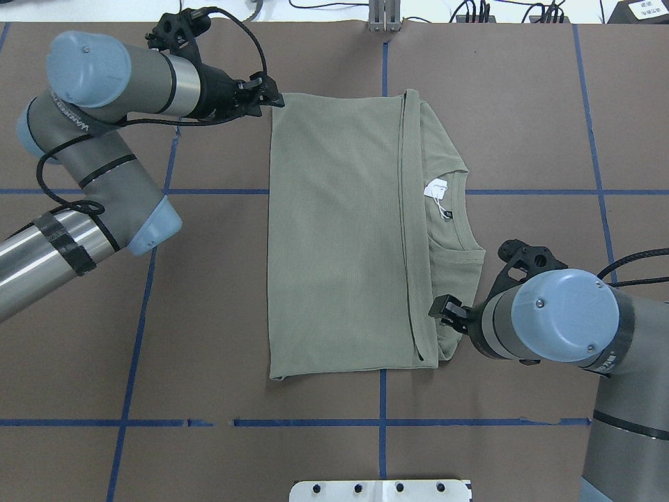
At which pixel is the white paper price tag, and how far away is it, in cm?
(436, 189), 89.7 cm
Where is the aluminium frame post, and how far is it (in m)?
(384, 15), 0.991 m
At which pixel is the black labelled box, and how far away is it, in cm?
(640, 12), 110.0 cm
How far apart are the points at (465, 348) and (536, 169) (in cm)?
37.1
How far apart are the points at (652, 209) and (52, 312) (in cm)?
106.1
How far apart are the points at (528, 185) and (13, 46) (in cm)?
108.8
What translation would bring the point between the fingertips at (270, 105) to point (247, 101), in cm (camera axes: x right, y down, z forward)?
-0.6, 2.4, -10.2
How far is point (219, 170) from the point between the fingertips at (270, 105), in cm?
17.9
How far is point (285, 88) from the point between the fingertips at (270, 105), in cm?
19.3
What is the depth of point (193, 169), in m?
0.91
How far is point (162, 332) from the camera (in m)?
0.80
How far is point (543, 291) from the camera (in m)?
0.40
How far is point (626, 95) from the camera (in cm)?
98.1
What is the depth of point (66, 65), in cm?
50.2
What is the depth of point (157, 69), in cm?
56.4
